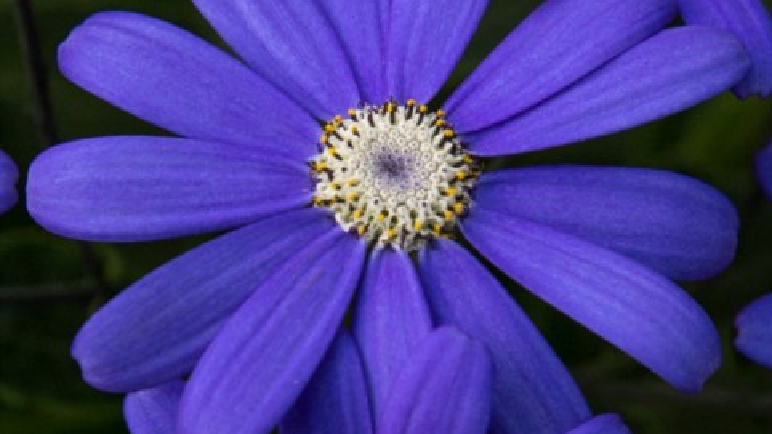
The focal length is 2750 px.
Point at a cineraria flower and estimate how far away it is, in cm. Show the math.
Location: (383, 173)
Endpoints: (32, 183), (710, 188)
Size in pixels = sqrt((710 - 32)**2 + (188 - 183)**2) = 678 px
Physical size ~ 5.1 cm
Distance = focal length * physical size / size in pixels = 2750 * 5.1 / 678 = 20.7 cm
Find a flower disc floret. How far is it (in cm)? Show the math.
Location: (394, 175)
Endpoints: (319, 154), (470, 196)
Size in pixels = sqrt((470 - 319)**2 + (196 - 154)**2) = 157 px
Physical size ~ 1.2 cm
Distance = focal length * physical size / size in pixels = 2750 * 1.2 / 157 = 21.0 cm
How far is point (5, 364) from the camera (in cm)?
23.9
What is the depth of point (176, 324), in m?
0.196
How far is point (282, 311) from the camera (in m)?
0.198
